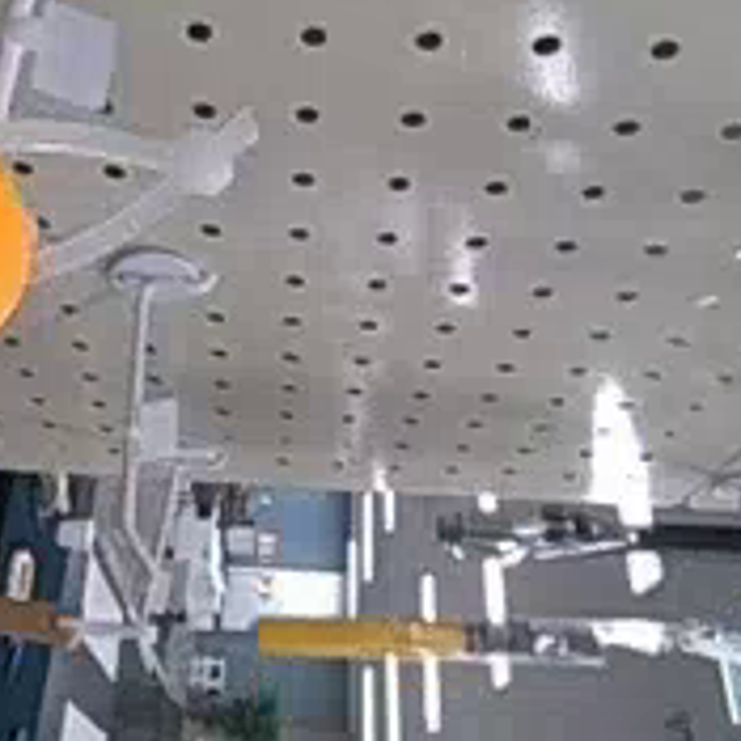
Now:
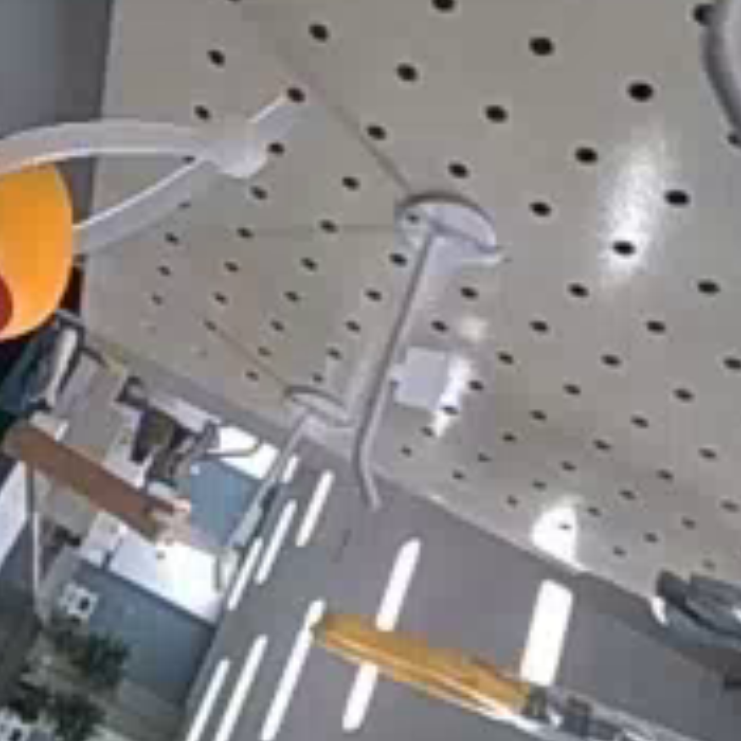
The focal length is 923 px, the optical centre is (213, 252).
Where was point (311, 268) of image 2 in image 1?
[84, 349]
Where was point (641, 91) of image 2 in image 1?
[206, 109]
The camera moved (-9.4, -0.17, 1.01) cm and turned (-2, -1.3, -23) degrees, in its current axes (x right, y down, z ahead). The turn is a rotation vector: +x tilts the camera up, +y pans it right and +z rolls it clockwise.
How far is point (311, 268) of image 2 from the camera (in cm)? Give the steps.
Match in image 1: (84, 349)
Lens distortion: small
Corrected for the turn = (84, 349) rotated by (2, 1.3, 23) degrees = (84, 264)
Shift in x = 84 - 311 = -227 px
Pixels from centre = 84 - 213 = -129 px
Depth = (focal length * move right - pixels from centre * move ahead) / shift = (923 * (-9.4) - (-129) * 1.01) / (-227) = (-8676.2 - (-130.29)) / (-227) = -8545.91 / (-227) = 37.6 cm
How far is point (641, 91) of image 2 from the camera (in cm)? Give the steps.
Match in image 1: (206, 109)
Lens distortion: small
Corrected for the turn = (206, 109) rotated by (2, 1.3, 23) degrees = (290, 89)
Shift in x = 290 - 641 = -351 px
Pixels from centre = 290 - 213 = 77 px
Depth = (focal length * move right - pixels from centre * move ahead) / shift = (923 * (-9.4) - 77 * 1.01) / (-351) = (-8676.2 - 77.77) / (-351) = -8753.97 / (-351) = 24.9 cm
